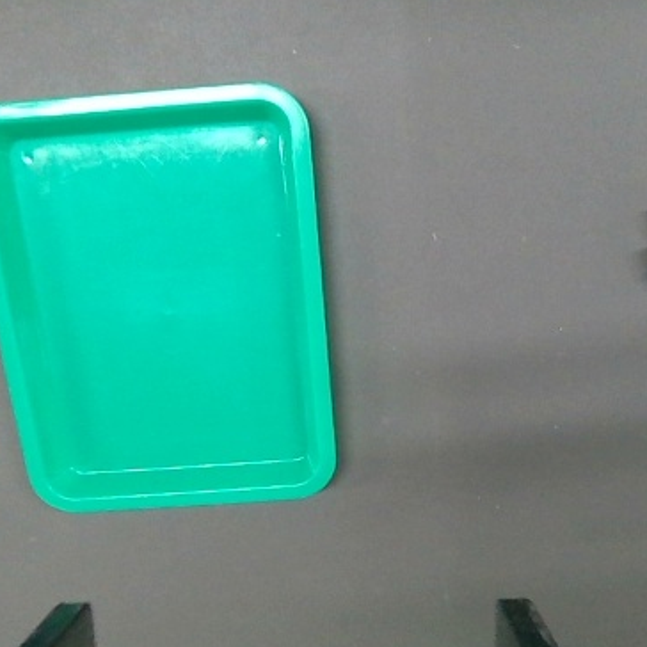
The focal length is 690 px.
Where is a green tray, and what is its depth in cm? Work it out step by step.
Location: (150, 297)
Endpoints: (132, 94), (164, 507)
Apparent span = √((164 - 132)² + (507 - 94)²) = 414 px
Physical span ≈ 33.3 cm
Depth = focal length · physical span / apparent span = 690 · 33.3 / 414 = 55.5 cm
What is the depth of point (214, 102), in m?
0.507
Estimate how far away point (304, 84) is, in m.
0.524
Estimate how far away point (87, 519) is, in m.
0.628
